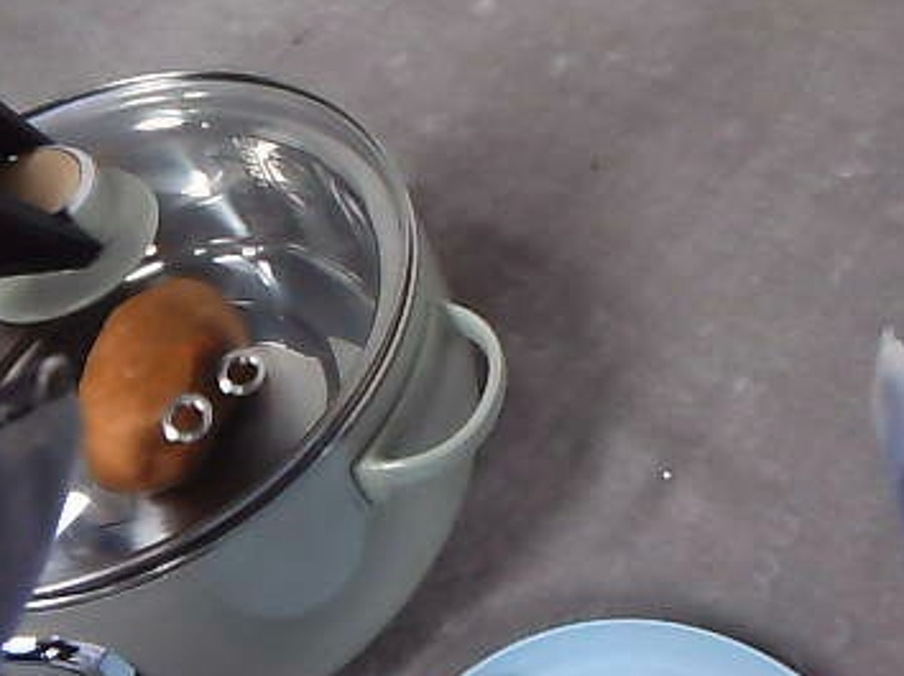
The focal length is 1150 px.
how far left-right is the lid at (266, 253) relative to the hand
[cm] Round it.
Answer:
Left by 10 cm
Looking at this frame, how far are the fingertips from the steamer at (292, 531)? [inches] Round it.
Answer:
About 10 in
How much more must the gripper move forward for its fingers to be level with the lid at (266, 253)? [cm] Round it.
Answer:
About 36 cm
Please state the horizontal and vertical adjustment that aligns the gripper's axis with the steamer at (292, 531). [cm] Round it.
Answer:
Left by 6 cm; down by 17 cm
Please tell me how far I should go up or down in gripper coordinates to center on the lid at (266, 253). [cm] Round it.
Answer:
Down by 15 cm
